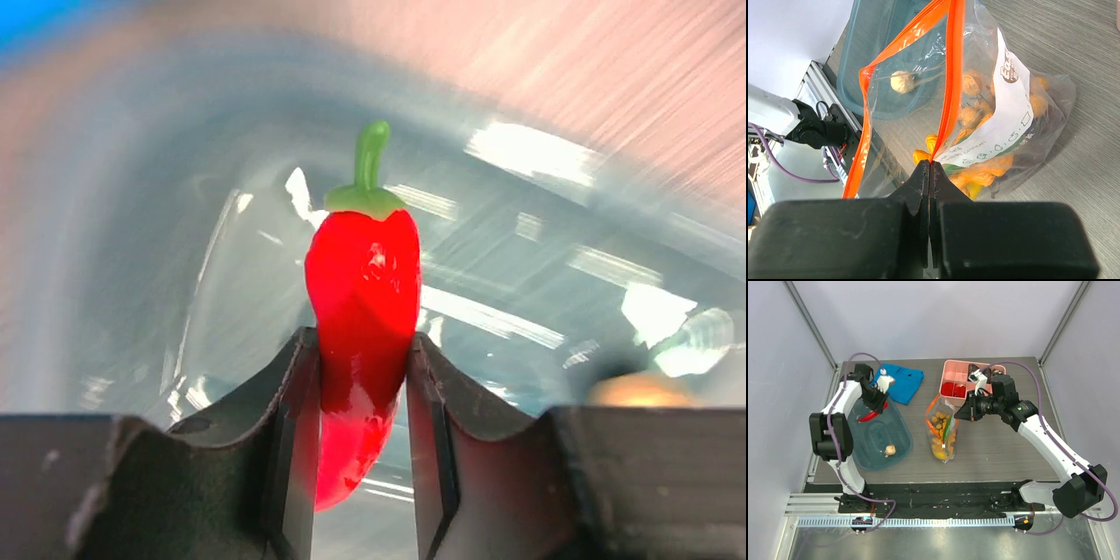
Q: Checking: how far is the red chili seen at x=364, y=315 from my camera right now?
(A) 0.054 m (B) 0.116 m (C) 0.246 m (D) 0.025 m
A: (B)
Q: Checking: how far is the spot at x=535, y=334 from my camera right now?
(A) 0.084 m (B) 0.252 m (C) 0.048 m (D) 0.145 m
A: (B)
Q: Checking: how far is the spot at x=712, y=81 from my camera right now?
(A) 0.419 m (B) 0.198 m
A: (B)
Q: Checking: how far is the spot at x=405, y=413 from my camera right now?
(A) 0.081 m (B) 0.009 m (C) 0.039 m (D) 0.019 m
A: (A)
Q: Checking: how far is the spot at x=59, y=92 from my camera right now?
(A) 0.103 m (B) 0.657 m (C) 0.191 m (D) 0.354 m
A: (C)
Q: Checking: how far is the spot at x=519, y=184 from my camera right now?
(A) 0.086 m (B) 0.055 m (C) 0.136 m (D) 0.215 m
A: (D)
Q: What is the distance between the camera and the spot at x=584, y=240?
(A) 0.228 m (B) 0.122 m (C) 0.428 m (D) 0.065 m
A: (A)
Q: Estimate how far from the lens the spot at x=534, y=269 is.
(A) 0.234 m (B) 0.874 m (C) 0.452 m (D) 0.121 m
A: (A)
